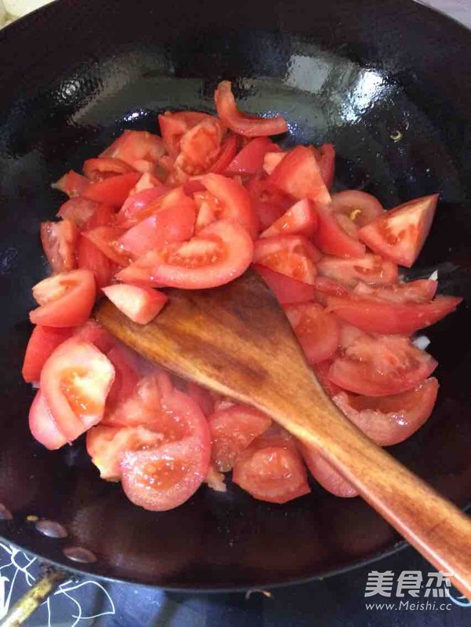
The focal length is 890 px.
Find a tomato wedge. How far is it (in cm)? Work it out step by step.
Position in the image: (196, 259)
Opposite edges: (119, 280), (253, 245)
Apparent size = √((253 - 119)² + (280 - 245)²) = 138 px
Physical size ≈ 6.2 cm
Depth = focal length · physical size / apparent size = 890 · 6.2 / 138 = 40.0 cm
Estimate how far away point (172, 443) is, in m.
0.391
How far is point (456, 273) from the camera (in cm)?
42.5
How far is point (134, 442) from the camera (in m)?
0.397
